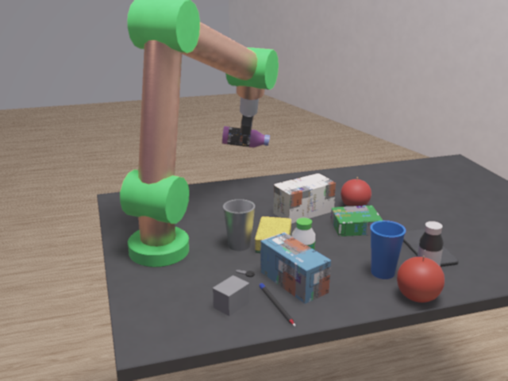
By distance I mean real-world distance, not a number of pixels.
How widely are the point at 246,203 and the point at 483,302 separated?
508 mm

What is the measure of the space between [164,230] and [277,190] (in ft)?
1.03

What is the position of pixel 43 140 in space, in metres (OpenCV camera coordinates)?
(-1.619, -0.381, 4.368)

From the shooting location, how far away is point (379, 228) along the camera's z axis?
1.13 meters

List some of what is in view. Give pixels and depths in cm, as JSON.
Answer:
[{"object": "box", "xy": [295, 267], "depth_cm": 103.5}]

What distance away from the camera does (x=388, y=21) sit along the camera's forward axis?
412.9 cm

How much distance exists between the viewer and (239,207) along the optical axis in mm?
1232

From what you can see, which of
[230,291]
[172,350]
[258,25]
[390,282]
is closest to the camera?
[172,350]

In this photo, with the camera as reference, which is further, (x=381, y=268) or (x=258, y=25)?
(x=258, y=25)

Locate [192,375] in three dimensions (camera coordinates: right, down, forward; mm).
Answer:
(-220, 664, 2037)

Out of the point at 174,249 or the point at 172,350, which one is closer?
the point at 172,350

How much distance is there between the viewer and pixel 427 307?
3.389 feet

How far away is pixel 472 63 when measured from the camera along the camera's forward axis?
142.50 inches

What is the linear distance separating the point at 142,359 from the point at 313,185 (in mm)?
614

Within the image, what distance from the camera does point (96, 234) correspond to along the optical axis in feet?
9.84

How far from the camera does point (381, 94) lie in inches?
171.22

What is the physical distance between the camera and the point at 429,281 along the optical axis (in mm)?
1006

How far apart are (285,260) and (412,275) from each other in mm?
229
